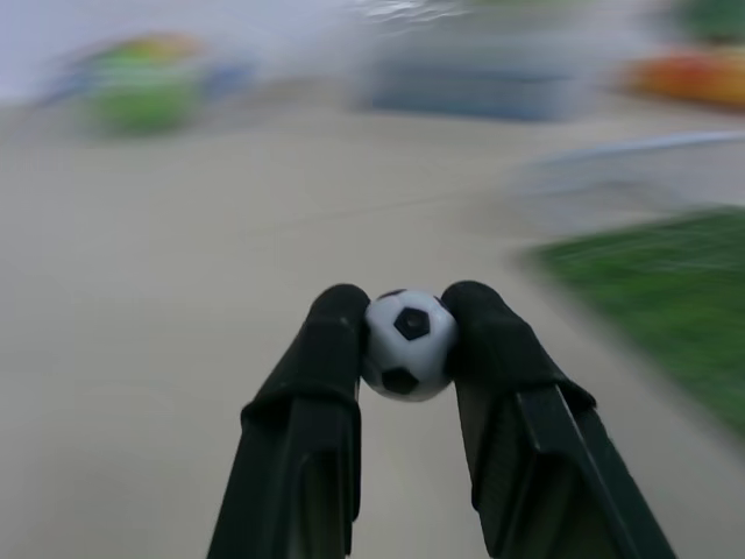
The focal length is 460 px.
How much jaw opening does the soccer ball seen at (412,326) require in centimeters? Reply in plain English.
Answer: The soccer ball seen at (412,326) has a width of 1.4 centimetres.
What is the maximum extent of the soccer ball seen at (412,326) in centimeters? Reply in plain English.
Answer: The physical length of the soccer ball seen at (412,326) comes to roughly 2.0 centimetres.
Could you estimate how far the soccer ball seen at (412,326) is from the camera in centimeters? Reply in plain English.
Answer: The scene depth at the soccer ball seen at (412,326) is 8.1 centimetres.
